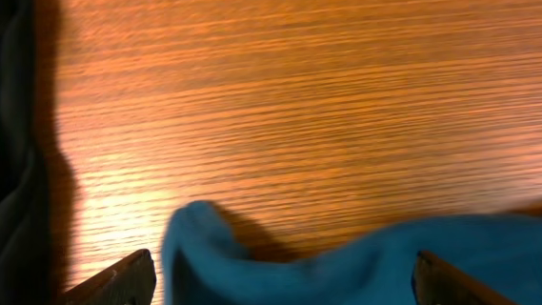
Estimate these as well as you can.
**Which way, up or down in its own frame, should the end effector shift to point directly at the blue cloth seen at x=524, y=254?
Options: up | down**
down

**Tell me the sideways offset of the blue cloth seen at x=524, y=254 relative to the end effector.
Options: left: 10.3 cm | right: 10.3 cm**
right: 10.3 cm

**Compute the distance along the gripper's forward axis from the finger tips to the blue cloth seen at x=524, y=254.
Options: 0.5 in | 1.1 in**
1.1 in

